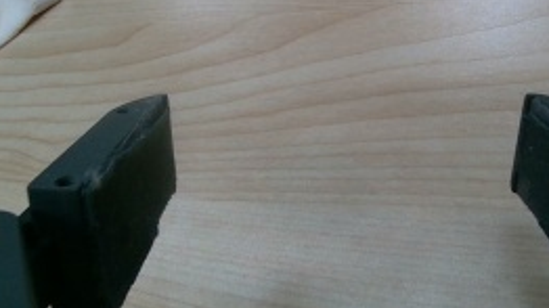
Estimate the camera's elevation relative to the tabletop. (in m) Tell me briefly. The camera is 0.115 meters above the tabletop.
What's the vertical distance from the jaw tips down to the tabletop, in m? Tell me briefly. The fingertips are 0.027 meters off the tabletop.
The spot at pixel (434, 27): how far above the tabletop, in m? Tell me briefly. Relative to the tabletop, the height of the spot at pixel (434, 27) is 0.000 meters.
